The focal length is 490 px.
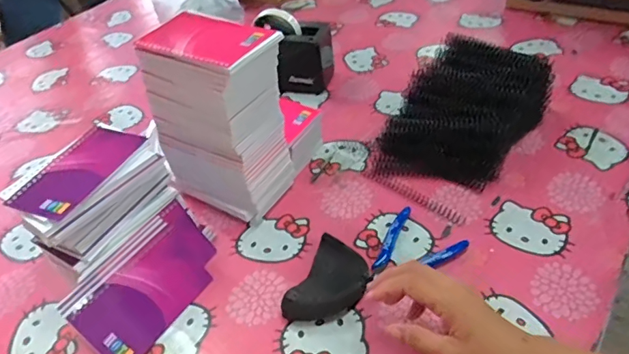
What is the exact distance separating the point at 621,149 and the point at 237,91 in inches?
19.69

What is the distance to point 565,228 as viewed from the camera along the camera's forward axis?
55.1 centimetres

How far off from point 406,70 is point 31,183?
1.947ft

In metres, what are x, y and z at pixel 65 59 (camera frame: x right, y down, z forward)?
(-0.510, -0.239, 1.008)

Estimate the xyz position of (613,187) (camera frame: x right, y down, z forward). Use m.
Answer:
(0.361, 0.013, 0.595)

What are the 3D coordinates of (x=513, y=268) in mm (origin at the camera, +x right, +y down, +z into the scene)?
(209, 96, 519)

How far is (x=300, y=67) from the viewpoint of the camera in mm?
779

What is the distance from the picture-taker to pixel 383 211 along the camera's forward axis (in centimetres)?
59.7

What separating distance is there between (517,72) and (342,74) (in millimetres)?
306

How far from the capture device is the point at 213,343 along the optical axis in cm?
48.7

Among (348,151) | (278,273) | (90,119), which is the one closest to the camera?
(278,273)

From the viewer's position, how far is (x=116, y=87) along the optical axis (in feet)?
2.964

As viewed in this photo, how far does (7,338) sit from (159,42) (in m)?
0.346

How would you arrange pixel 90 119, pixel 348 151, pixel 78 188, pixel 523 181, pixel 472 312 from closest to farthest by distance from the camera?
pixel 472 312 < pixel 78 188 < pixel 523 181 < pixel 348 151 < pixel 90 119

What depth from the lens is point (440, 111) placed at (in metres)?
0.637

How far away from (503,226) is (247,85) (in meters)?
0.327

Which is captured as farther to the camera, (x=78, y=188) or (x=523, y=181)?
(x=523, y=181)

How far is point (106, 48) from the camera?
108.3 centimetres

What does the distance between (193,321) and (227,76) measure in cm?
25.1

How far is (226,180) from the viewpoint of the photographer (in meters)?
0.561

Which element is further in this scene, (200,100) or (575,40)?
(575,40)

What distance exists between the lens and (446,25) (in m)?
0.970

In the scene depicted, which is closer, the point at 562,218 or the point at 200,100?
the point at 200,100
